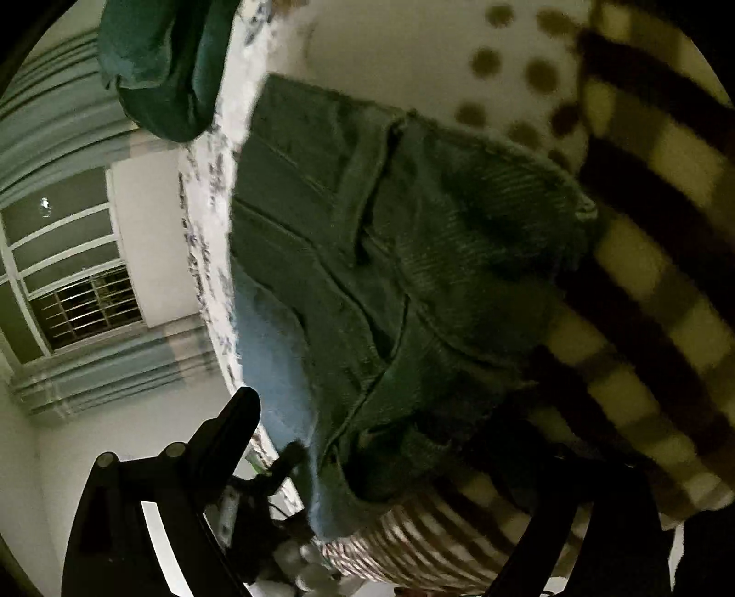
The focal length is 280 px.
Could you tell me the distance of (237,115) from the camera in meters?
0.27

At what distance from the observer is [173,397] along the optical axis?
1999 mm

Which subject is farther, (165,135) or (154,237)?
(154,237)

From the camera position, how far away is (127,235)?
1216 mm

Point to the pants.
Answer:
(381, 276)

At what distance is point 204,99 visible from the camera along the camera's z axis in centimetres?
36.6

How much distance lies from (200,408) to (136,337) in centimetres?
81.1

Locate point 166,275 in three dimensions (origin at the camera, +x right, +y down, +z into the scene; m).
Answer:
(-1.314, -0.232, 1.548)

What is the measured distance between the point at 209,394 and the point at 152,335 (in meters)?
0.76

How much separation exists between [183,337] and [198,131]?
5.894 ft

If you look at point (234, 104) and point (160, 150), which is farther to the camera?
point (160, 150)

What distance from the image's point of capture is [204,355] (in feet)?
6.46

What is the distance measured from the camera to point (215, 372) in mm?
2128

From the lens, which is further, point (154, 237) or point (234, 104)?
point (154, 237)

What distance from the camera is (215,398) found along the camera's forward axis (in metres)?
2.15

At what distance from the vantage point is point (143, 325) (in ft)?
5.64

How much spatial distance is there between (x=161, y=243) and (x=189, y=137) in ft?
4.26

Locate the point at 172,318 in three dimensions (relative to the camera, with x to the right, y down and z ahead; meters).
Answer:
(-1.424, 0.062, 1.777)

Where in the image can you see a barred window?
(78, 294)
